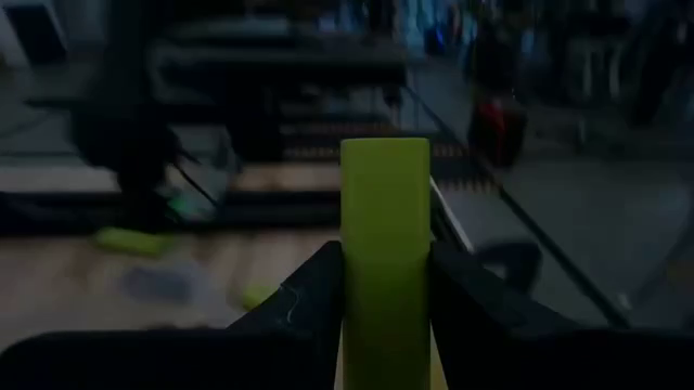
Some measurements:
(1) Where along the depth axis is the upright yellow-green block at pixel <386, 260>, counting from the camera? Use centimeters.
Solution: 9cm
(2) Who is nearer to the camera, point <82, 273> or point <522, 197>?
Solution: point <82, 273>
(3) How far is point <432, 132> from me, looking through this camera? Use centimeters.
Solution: 297cm
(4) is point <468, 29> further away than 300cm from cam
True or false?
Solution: true
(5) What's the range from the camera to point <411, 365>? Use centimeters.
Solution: 9cm
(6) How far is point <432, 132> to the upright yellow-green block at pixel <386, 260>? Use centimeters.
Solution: 301cm
